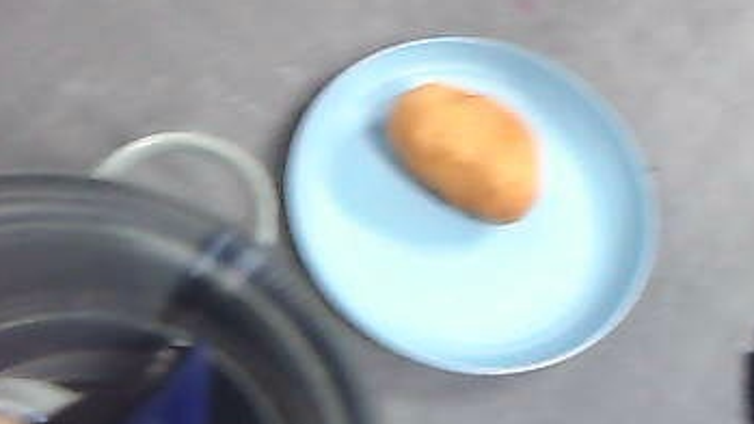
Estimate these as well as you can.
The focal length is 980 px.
How much more must the gripper move forward for its fingers to be level with the plate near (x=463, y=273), in millimeters? Number only.
355

Quick one: lateral offset from the jaws to the plate, in millimeters? Number only. Count right as positive.
-8

